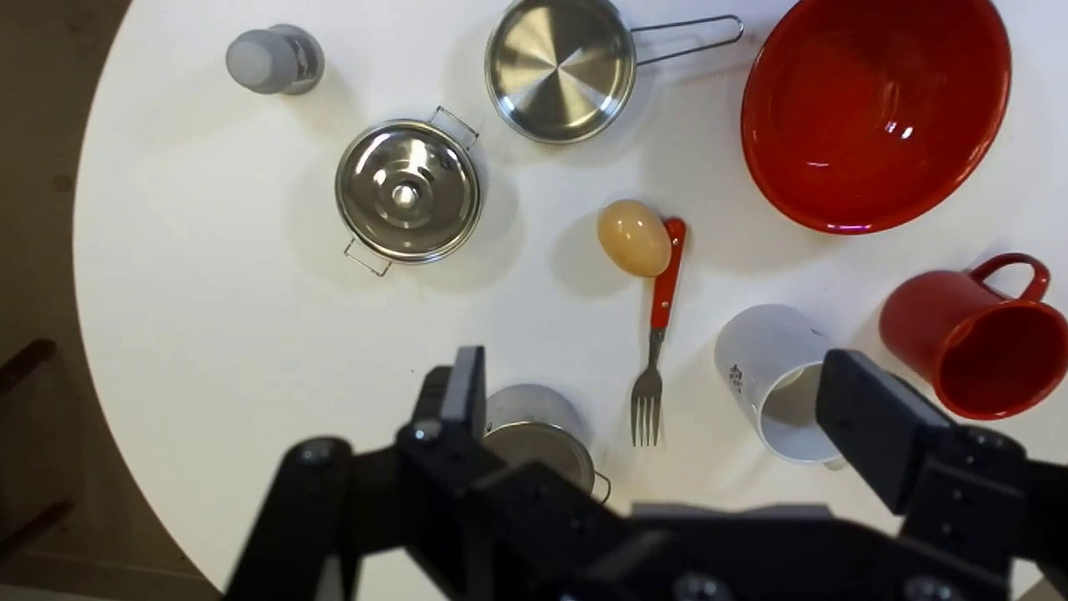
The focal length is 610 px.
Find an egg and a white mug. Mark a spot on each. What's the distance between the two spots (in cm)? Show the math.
Egg: at (633, 237), depth ≈ 43.1 cm
White mug: at (763, 359), depth ≈ 42.9 cm
Offset across the image ≈ 12.5 cm
Depth offset = 43.1 - 42.9 = 0.2 cm
Total distance = √(offset across the image² + depth offset²) = √(12.5² + 0.2²) = 12.5 cm
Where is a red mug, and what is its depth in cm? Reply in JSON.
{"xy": [934, 322], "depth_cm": 43.0}
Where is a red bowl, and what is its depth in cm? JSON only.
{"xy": [867, 108], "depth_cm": 43.0}
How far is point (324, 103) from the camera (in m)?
0.43
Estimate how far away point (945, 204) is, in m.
0.46
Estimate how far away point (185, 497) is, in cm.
55.5
